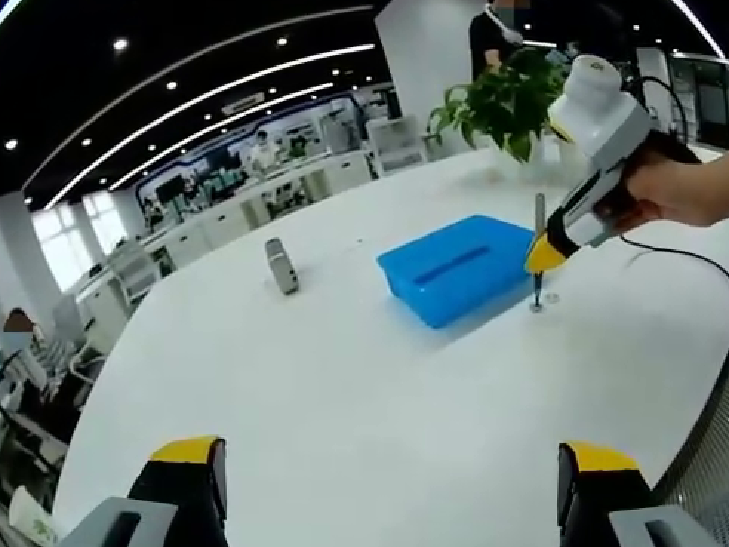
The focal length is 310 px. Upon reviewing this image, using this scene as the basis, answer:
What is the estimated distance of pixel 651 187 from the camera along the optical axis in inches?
5.83

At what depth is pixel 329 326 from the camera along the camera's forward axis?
386 millimetres

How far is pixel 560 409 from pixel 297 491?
8.41 inches

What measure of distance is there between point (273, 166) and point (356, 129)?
2.167m

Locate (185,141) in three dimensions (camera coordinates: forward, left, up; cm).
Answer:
(471.7, 332.8, 244.1)

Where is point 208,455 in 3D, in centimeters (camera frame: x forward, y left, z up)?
(8.0, 5.2, -5.7)

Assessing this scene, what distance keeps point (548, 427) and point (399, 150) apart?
2.897 meters

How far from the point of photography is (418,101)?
313.9cm

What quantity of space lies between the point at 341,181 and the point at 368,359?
8.472 ft

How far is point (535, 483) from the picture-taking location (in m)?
0.145

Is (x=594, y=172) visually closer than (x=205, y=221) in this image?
Yes

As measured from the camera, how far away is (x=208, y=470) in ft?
0.235

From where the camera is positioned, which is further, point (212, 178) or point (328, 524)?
point (212, 178)

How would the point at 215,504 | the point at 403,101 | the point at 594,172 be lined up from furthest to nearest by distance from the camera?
the point at 403,101 > the point at 594,172 > the point at 215,504

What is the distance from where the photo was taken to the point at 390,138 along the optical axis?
271.9cm

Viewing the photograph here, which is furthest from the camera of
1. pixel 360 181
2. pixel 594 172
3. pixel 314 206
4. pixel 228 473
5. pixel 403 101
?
pixel 403 101

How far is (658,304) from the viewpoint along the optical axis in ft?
0.718

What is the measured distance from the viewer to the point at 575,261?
0.337 metres

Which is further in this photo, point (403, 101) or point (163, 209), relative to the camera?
point (163, 209)

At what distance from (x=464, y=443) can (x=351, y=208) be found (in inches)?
29.80

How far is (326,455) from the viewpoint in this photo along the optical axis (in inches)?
8.72

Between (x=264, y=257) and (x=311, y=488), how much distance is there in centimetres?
61.1

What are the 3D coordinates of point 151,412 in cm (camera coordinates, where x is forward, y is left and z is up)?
(33.3, 30.6, -18.7)
